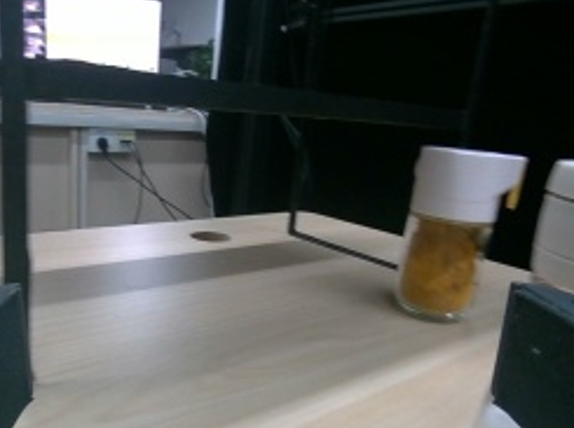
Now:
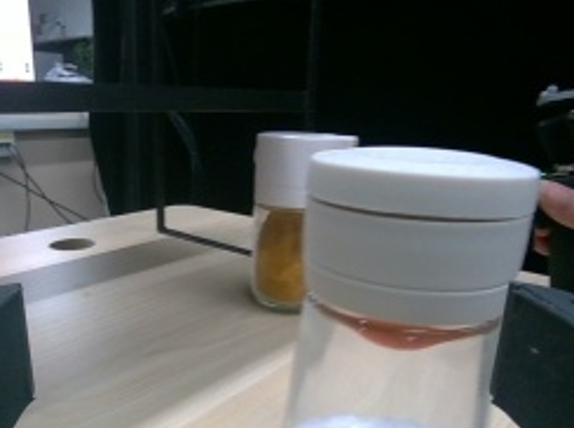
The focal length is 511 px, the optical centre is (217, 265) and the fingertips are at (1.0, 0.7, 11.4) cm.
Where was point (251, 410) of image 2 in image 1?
[412, 399]
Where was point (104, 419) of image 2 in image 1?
[253, 391]
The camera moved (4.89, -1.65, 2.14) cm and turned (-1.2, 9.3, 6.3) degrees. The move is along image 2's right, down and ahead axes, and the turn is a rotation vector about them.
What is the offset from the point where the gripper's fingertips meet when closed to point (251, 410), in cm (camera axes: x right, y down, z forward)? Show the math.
In image 1: (412, 399)
Lens distortion: small
With the camera's turn undone = (412, 399) rotated by (1.2, -9.3, -6.3) degrees = (333, 365)
Parallax in x = 333 - 251 = 82 px
Pixels from centre = 333 - 217 = 116 px
Depth = (focal length · move right - pixels from centre · move ahead) / parallax = (511 · 4.89 - 116 · 2.14) / 82 = (2498.79 - 248.24) / 82 = 2250.55 / 82 = 27.4 cm
Right of the camera = (x - centre x) · depth / focal length = (251 - 217) · 27.4 / 511 = 1.8 cm
Down from the camera = (y - centre y) · depth / focal length = (410 - 265) · 27.4 / 511 = 7.8 cm
From the fingertips = (right, down, depth) - fingertips = (1.8, 7.8, 27.4) - (1.0, 0.7, 11.4) = (0.8, 7.1, 16.0) cm
Would the fingertips close on that exact spot? no
